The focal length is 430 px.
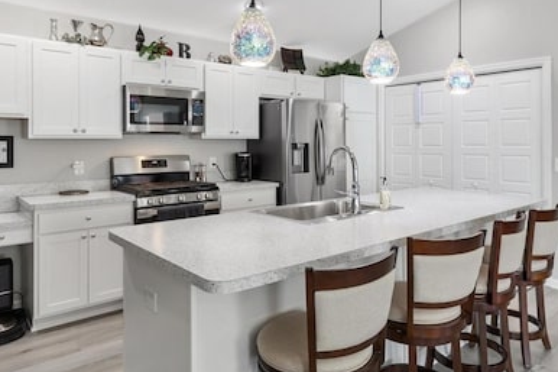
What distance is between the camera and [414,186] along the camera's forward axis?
524 cm

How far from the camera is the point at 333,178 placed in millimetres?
4836

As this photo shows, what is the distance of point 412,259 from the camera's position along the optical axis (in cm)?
179

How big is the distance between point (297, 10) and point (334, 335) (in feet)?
12.1

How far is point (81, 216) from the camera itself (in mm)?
3309

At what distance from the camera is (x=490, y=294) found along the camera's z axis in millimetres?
2284

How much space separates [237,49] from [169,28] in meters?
2.37

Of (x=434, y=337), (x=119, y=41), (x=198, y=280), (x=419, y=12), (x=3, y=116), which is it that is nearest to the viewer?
(x=198, y=280)

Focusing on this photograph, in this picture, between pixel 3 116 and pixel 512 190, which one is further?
pixel 512 190

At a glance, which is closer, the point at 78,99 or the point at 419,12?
the point at 78,99

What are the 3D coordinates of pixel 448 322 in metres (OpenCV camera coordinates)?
(0.76, 0.60, 1.95)

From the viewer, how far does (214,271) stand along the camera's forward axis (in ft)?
4.87

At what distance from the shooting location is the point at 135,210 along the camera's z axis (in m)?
3.54

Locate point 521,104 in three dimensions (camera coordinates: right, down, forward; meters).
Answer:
(2.41, -0.81, 4.17)

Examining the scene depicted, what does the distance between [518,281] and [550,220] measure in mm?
398

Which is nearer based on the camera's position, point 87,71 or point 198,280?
point 198,280

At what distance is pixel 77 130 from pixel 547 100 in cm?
422

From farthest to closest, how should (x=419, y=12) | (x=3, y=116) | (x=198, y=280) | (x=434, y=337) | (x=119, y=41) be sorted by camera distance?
(x=419, y=12) > (x=119, y=41) > (x=3, y=116) > (x=434, y=337) > (x=198, y=280)

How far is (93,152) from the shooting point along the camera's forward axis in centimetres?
389

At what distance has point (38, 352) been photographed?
2.95 meters

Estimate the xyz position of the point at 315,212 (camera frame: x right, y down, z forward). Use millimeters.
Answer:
(245, 163, 2842)

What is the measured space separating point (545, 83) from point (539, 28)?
54 centimetres

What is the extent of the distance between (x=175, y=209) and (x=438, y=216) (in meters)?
2.17
